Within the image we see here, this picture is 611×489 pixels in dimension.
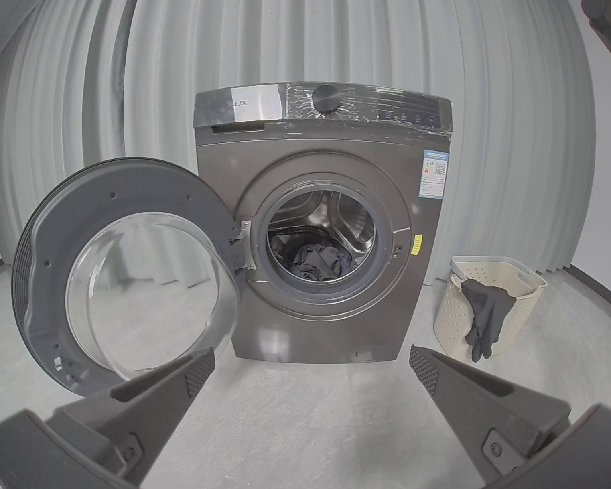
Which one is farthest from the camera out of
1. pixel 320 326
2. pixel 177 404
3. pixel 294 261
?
pixel 294 261

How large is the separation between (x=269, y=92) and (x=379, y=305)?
1.967 ft

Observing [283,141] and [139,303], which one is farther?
[139,303]

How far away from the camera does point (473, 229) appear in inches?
41.02

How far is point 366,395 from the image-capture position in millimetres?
567

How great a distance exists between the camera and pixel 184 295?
3.438 feet

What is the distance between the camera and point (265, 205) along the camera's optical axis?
1.564 ft

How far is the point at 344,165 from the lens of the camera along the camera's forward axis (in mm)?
433

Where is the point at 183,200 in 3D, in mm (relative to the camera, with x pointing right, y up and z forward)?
(-210, 76, 325)

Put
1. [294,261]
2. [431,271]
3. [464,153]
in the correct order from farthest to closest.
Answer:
1. [431,271]
2. [464,153]
3. [294,261]

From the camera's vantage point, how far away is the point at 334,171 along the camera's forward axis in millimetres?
441

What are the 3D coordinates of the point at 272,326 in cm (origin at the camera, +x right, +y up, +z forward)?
(-10.3, -25.1, 60.9)

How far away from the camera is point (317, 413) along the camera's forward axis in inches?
20.34

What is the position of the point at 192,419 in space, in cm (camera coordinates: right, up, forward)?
(-34.4, -52.9, 46.4)

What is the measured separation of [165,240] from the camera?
1.033 meters

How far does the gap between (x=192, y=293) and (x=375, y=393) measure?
102.1 cm

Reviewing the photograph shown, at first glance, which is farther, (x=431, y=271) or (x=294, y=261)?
(x=431, y=271)

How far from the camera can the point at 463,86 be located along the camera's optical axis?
2.252ft

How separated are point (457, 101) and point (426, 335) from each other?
3.640ft

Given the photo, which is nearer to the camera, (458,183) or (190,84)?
(190,84)

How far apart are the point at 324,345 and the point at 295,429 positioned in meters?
0.271

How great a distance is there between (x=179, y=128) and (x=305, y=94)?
819mm

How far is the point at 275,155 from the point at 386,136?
24.0cm
